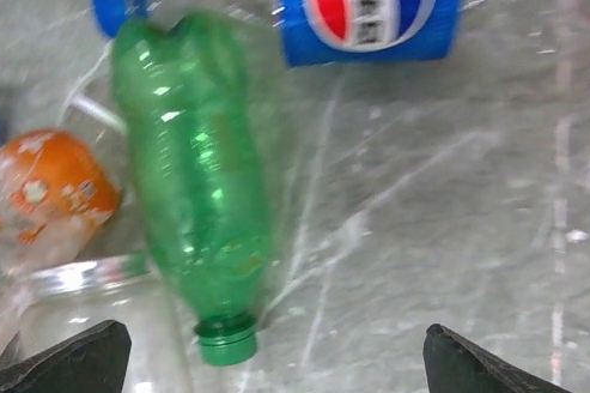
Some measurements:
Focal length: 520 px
If a label said the green bottle seen at (182, 65) is shorter than the green cap seen at (227, 339), would the label be inaccurate?
[A] yes
[B] no
Answer: A
Would recording the width of the green cap seen at (227, 339) in place of the width of the green bottle seen at (182, 65) overestimate or underestimate the true width of the green bottle seen at (182, 65)?
[A] overestimate
[B] underestimate
Answer: B
